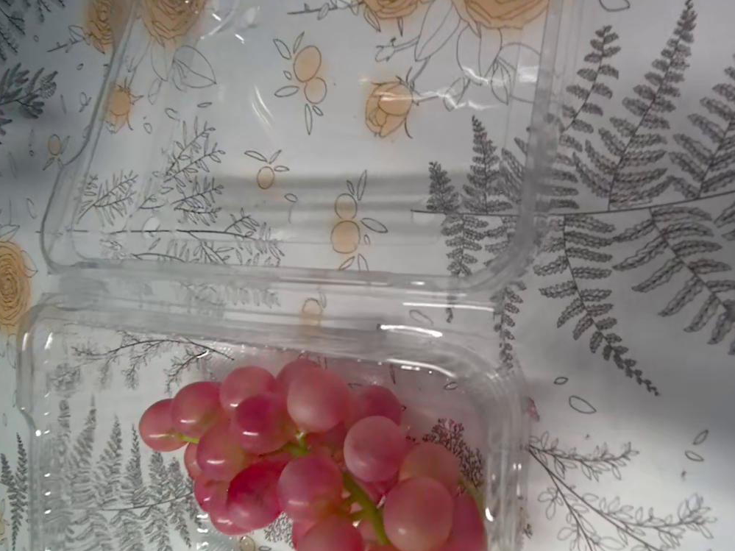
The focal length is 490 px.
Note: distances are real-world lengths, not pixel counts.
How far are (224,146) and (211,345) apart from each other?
76 millimetres

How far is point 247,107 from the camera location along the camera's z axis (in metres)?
0.21

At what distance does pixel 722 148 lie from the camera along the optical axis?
0.389 feet

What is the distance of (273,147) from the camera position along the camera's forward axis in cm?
20.7

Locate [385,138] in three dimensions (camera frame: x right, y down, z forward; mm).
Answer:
(8, -44, 179)

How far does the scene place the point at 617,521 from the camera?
13.1cm

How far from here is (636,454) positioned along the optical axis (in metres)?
0.13

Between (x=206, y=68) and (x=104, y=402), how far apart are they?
15.2 centimetres

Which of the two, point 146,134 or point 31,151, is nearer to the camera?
point 146,134

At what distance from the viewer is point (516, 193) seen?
0.497 ft

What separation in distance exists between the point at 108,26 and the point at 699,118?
9.84 inches

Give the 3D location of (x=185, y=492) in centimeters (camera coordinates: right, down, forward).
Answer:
(-7.7, 9.0, 23.4)

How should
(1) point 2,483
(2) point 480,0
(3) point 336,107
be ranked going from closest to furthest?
(2) point 480,0 < (3) point 336,107 < (1) point 2,483

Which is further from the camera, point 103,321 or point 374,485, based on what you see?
point 103,321

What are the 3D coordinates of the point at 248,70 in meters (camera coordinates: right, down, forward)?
(-0.042, -0.073, 0.214)

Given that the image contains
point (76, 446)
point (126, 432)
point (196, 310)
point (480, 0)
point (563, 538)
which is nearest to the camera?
point (563, 538)

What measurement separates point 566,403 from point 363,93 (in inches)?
4.77

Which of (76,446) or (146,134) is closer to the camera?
(146,134)

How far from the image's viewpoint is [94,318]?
0.27m

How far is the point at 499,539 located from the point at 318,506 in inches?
2.34

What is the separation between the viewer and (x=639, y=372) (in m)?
0.13

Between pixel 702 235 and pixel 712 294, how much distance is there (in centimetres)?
1.6

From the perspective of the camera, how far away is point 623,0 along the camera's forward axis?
13.5cm
